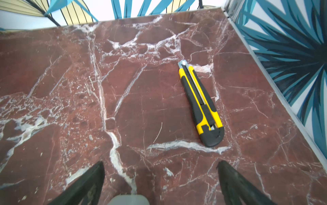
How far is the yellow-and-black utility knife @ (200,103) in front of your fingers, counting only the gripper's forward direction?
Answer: 11.1 centimeters.
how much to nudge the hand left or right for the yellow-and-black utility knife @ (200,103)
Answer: Right 6.7 centimeters.
